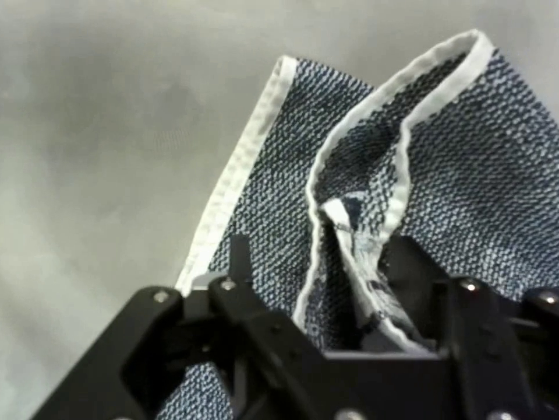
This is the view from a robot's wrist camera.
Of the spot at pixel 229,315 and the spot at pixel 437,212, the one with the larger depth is the spot at pixel 437,212.
